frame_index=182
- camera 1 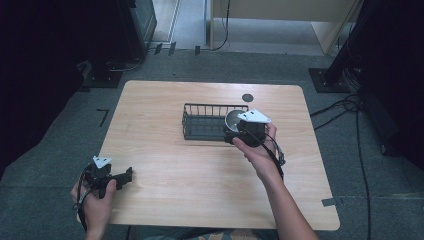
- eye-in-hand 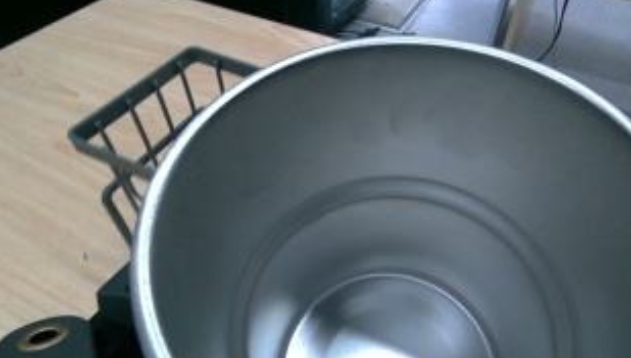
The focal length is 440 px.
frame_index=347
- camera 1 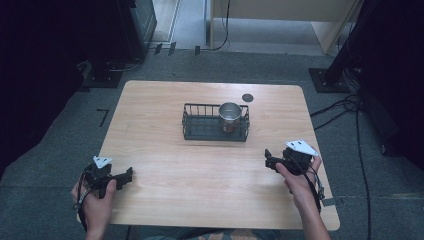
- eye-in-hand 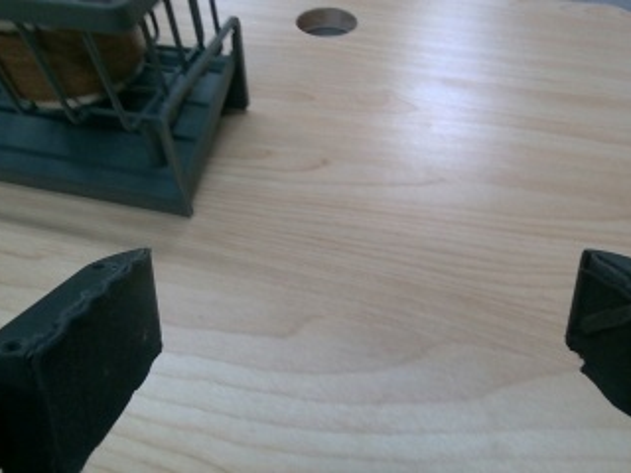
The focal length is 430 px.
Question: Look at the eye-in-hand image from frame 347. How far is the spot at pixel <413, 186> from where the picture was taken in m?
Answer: 0.23

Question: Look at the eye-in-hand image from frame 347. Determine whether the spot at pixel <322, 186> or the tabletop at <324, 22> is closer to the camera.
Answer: spot at pixel <322, 186>

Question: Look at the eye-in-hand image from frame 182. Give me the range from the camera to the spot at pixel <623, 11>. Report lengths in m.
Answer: 1.99

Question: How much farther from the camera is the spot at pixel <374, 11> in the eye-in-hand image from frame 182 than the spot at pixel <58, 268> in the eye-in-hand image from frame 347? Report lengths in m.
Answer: 1.79

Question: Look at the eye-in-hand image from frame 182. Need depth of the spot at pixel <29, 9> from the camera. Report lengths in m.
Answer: 1.22

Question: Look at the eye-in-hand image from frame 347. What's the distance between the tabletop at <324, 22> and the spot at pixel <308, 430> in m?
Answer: 0.33

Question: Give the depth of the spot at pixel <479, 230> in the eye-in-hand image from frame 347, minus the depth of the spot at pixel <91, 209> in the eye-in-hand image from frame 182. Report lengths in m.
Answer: -0.11

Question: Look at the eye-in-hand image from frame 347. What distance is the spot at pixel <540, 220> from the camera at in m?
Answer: 0.22

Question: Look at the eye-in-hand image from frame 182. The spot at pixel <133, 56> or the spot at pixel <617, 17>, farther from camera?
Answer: spot at pixel <617, 17>

